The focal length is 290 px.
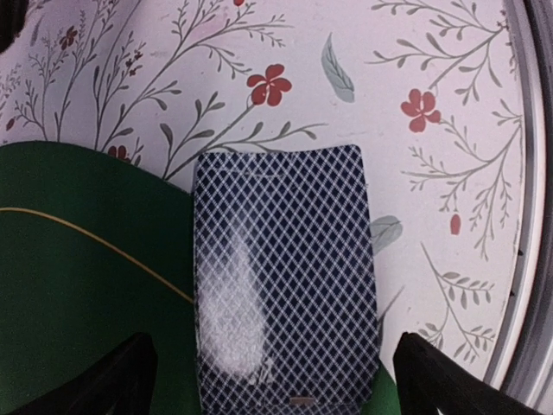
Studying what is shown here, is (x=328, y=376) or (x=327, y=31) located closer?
(x=328, y=376)

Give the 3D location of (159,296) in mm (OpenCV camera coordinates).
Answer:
(-48, 39, 113)

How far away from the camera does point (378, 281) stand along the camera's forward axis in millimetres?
108

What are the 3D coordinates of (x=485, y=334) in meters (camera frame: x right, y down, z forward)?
(0.099, 0.061, 0.104)

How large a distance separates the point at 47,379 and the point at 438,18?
0.290 metres

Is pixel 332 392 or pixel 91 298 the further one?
pixel 91 298

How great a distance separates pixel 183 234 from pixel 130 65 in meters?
0.083

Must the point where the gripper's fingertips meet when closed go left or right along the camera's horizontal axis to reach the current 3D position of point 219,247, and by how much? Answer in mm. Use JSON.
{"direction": "left", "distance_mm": 19}

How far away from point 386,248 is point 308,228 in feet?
0.115

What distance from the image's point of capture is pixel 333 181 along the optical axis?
0.102 metres

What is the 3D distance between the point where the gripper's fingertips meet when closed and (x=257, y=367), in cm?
0.8

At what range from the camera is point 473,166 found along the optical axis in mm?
105

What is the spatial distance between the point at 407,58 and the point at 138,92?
4.65 inches

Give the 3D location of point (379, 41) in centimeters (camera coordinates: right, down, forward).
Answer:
(4.5, -6.9, 10.7)

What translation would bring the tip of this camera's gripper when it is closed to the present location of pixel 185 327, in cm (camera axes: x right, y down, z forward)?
(-3.8, 0.0, 1.9)

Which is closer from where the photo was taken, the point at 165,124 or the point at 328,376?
the point at 328,376

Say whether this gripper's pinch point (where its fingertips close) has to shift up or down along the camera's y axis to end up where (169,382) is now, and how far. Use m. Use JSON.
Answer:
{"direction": "down", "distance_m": 0.031}

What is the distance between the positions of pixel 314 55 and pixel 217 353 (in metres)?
0.118

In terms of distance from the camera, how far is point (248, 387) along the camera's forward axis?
0.088 metres

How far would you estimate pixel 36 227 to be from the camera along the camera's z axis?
0.119 metres

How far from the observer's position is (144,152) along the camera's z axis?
0.378 ft

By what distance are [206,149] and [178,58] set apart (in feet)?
0.147

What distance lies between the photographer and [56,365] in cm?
11.9

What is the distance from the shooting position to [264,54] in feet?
0.365

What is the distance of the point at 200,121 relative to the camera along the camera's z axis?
11.3 cm
